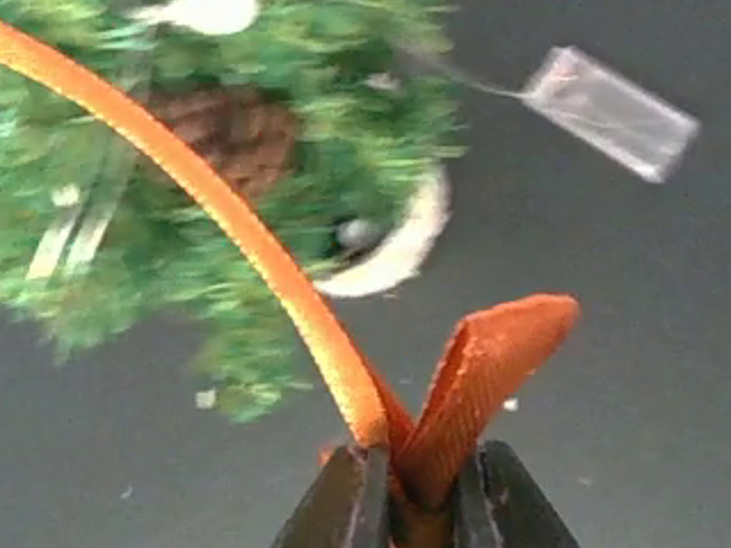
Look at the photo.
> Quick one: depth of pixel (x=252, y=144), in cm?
25.4 centimeters
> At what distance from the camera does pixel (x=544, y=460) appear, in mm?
427 millimeters
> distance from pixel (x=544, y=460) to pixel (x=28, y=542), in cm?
28.7 centimeters
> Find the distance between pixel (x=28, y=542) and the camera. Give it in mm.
511 millimeters
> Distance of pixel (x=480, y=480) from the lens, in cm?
8.2 centimeters
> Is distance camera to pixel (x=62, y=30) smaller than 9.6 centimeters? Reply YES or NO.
NO
